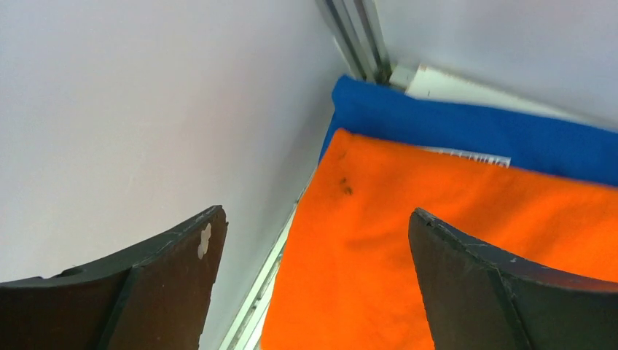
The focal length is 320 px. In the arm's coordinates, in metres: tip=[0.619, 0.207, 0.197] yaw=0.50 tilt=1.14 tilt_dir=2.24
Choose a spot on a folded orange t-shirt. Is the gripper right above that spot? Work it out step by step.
Folded orange t-shirt: pixel (364, 240)
Going straight down, the gripper lands at: (359, 230)
Gap right in the image ≈ 0.005 m
Gap up in the image ≈ -0.008 m
Image right, in the arm's axes = (cos(yaw), sin(yaw)) = (cos(0.50), sin(0.50)) = (0.878, 0.479)
Image up, in the arm's axes = (-sin(yaw), cos(yaw)) = (-0.479, 0.878)
Move = gap right × image right + gap up × image up = 0.005 × (0.878, 0.479) + (-0.008) × (-0.479, 0.878) = (0.008, -0.005) m
New position = tip + move = (0.619, 0.207) + (0.008, -0.005) = (0.627, 0.202) m
Length of the move = √(0.008² + (-0.005)²) = 0.009 m
Lined up (within 0.02 m)? 0.009 < 0.02, so yes
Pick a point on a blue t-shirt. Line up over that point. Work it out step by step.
Blue t-shirt: pixel (474, 131)
Going straight down, the gripper lands at: (359, 230)
Gap right in the image ≈ 0.088 m
Gap up in the image ≈ 0.070 m
Image right, in the arm's axes = (cos(yaw), sin(yaw)) = (cos(0.50), sin(0.50)) = (0.878, 0.479)
Image up, in the arm's axes = (-sin(yaw), cos(yaw)) = (-0.479, 0.878)
Move = gap right × image right + gap up × image up = 0.088 × (0.878, 0.479) + 0.070 × (-0.479, 0.878) = (0.044, 0.104) m
New position = tip + move = (0.619, 0.207) + (0.044, 0.104) = (0.663, 0.311) m
Length of the move = √(0.044² + 0.104²) = 0.113 m
Lined up already (within 0.02 m)? 0.113 ≥ 0.02, so no
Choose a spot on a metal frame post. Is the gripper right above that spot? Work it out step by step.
Metal frame post: pixel (360, 37)
Going straight down, the gripper lands at: (359, 230)
Gap right in the image ≈ 0.005 m
Gap up in the image ≈ 0.175 m
Image right, in the arm's axes = (cos(yaw), sin(yaw)) = (cos(0.50), sin(0.50)) = (0.878, 0.479)
Image up, in the arm's axes = (-sin(yaw), cos(yaw)) = (-0.479, 0.878)
Move = gap right × image right + gap up × image up = 0.005 × (0.878, 0.479) + 0.175 × (-0.479, 0.878) = (-0.079, 0.156) m
New position = tip + move = (0.619, 0.207) + (-0.079, 0.156) = (0.540, 0.363) m
Length of the move = √((-0.079)² + 0.156²) = 0.175 m
Lined up (within 0.02 m)? 0.175 ≥ 0.02, so no
